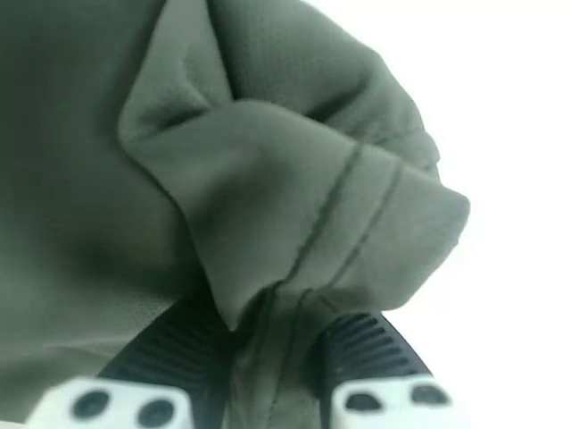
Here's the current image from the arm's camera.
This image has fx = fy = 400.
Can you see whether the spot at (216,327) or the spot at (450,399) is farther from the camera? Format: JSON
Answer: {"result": "spot at (216,327)"}
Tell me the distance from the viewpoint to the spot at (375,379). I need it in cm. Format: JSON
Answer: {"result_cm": 8.0}
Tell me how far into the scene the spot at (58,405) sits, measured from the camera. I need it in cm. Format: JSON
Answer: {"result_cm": 7.0}
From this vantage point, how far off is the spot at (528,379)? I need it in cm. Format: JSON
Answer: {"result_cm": 14.6}
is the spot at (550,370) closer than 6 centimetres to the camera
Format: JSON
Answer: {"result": false}
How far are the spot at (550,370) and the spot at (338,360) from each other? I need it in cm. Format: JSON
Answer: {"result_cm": 10.2}
